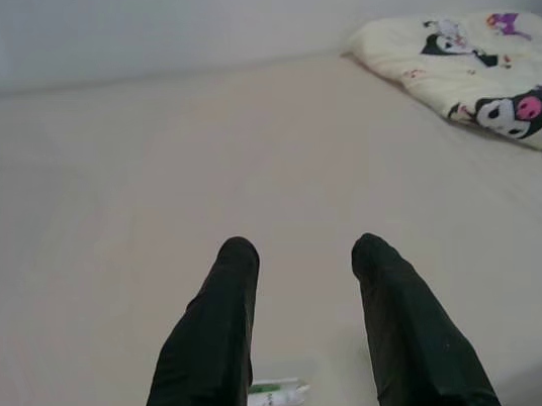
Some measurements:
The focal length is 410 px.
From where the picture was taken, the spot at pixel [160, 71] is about 0.948 metres away.
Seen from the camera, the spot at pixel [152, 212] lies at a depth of 0.630 metres.
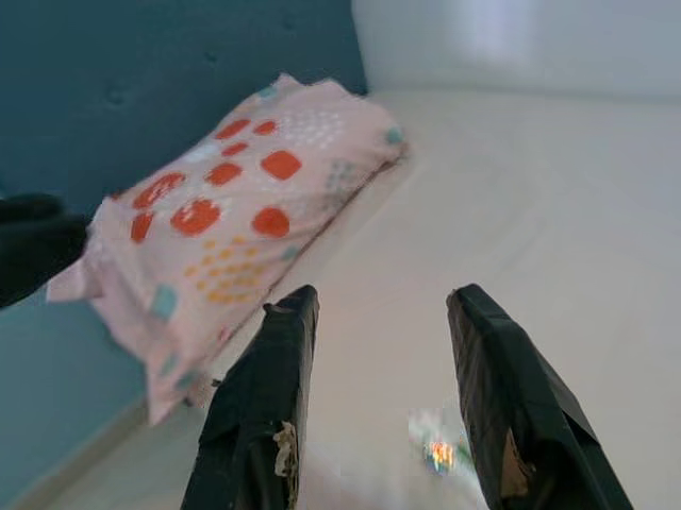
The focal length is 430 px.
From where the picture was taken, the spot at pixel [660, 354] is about 0.417 metres away.
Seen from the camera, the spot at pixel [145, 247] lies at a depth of 0.622 metres.
